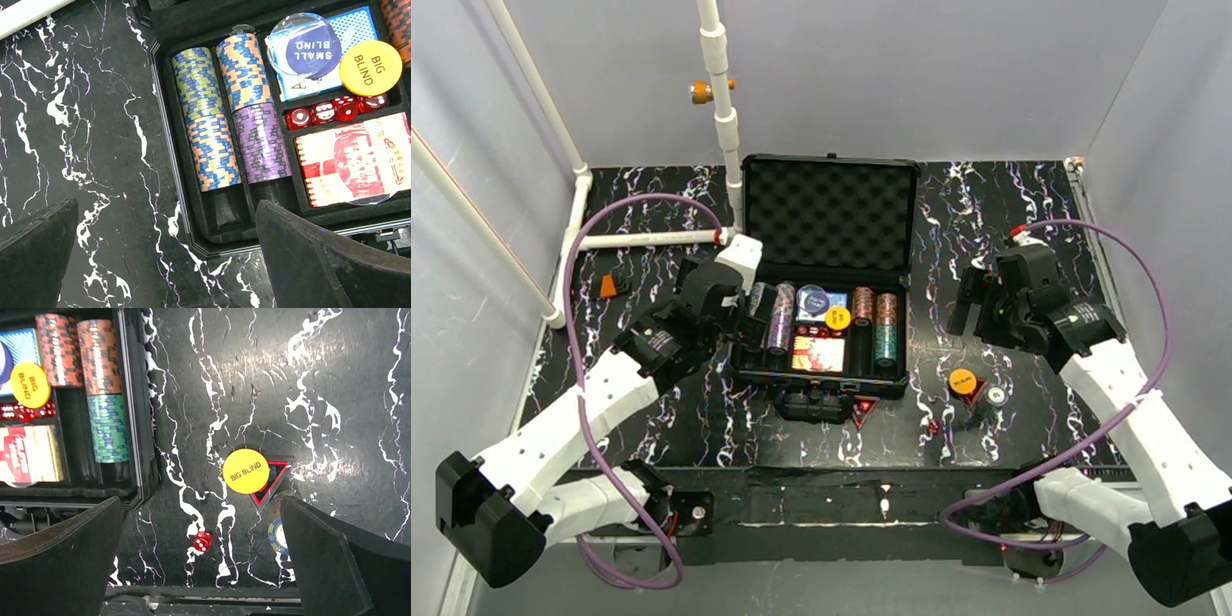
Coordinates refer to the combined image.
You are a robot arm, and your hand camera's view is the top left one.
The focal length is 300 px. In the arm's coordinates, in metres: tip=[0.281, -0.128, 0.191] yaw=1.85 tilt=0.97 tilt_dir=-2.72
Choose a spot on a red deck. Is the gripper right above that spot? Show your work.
Red deck: pixel (361, 156)
Where the gripper would land: (197, 200)
Offset right in the picture ≈ 0.141 m
Offset up in the picture ≈ 0.039 m
Picture right, in the arm's axes = (cos(yaw), sin(yaw)) = (cos(1.85), sin(1.85)) = (-0.276, 0.961)
Picture up, in the arm's axes = (-sin(yaw), cos(yaw)) = (-0.961, -0.276)
Move = offset right * picture right + offset up * picture up = 0.141 * (-0.276, 0.961) + 0.039 * (-0.961, -0.276) = (-0.076, 0.125) m
Target = tip + move = (0.281, -0.128) + (-0.076, 0.125) = (0.205, -0.003) m
Length of the move = sqrt((-0.076)^2 + 0.125^2) = 0.146 m
Lined up (within 0.02 m)? 0.146 >= 0.02, so no
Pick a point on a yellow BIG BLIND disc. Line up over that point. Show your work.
Yellow BIG BLIND disc: pixel (370, 67)
Where the gripper would land: (197, 200)
Offset right in the picture ≈ 0.152 m
Offset up in the picture ≈ 0.117 m
Picture right, in the arm's axes = (cos(yaw), sin(yaw)) = (cos(1.85), sin(1.85)) = (-0.276, 0.961)
Picture up, in the arm's axes = (-sin(yaw), cos(yaw)) = (-0.961, -0.276)
Move = offset right * picture right + offset up * picture up = 0.152 * (-0.276, 0.961) + 0.117 * (-0.961, -0.276) = (-0.154, 0.114) m
Target = tip + move = (0.281, -0.128) + (-0.154, 0.114) = (0.127, -0.014) m
Length of the move = sqrt((-0.154)^2 + 0.114^2) = 0.192 m
Lined up before moving (within 0.02 m)? 0.192 >= 0.02, so no
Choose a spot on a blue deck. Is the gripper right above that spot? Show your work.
Blue deck: pixel (361, 26)
Where the gripper would land: (197, 200)
Offset right in the picture ≈ 0.148 m
Offset up in the picture ≈ 0.156 m
Picture right, in the arm's axes = (cos(yaw), sin(yaw)) = (cos(1.85), sin(1.85)) = (-0.276, 0.961)
Picture up, in the arm's axes = (-sin(yaw), cos(yaw)) = (-0.961, -0.276)
Move = offset right * picture right + offset up * picture up = 0.148 * (-0.276, 0.961) + 0.156 * (-0.961, -0.276) = (-0.191, 0.099) m
Target = tip + move = (0.281, -0.128) + (-0.191, 0.099) = (0.090, -0.029) m
Length of the move = sqrt((-0.191)^2 + 0.099^2) = 0.215 m
Lined up (within 0.02 m)? 0.215 >= 0.02, so no
